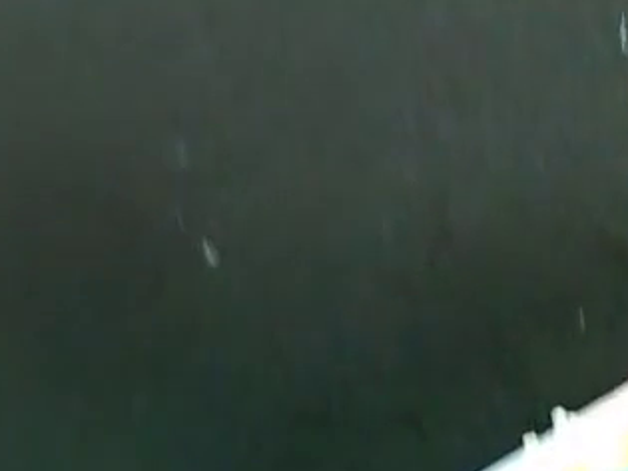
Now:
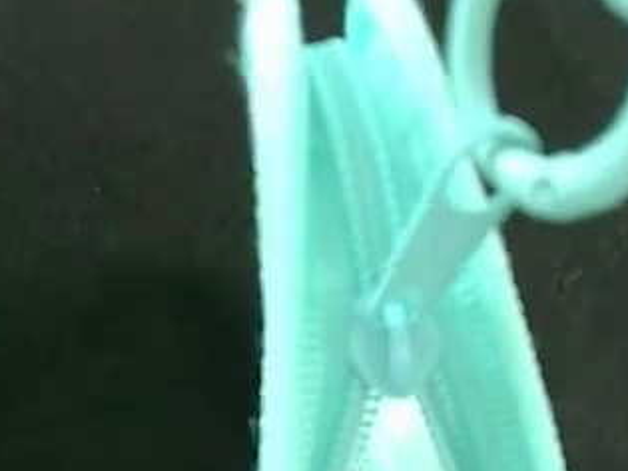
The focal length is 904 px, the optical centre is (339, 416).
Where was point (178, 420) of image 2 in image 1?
[458, 344]
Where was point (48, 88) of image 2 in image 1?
out of view
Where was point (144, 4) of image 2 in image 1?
out of view
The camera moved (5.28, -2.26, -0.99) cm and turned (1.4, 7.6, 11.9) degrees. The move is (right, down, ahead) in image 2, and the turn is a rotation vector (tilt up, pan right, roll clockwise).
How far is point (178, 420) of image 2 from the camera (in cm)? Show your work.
Same point in image 1: (458, 344)
Lens distortion: small
Without the rotation = (458, 344) rotated by (-1.4, -7.6, -11.9) degrees = (323, 356)
Parallax in x = 323 - 178 = 145 px
Pixels from centre = 323 - 339 = -16 px
Depth = (focal length × move right - pixels from centre × move ahead) / parallax = (904 × 5.28 - (-16) × (-0.99)) / 145 = (4773.12 - 15.84) / 145 = 4757.28 / 145 = 32.8 cm
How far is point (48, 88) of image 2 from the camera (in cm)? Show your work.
Same point in image 1: out of view, so can't triangulate
Depth by eye ≈ 35.6 cm
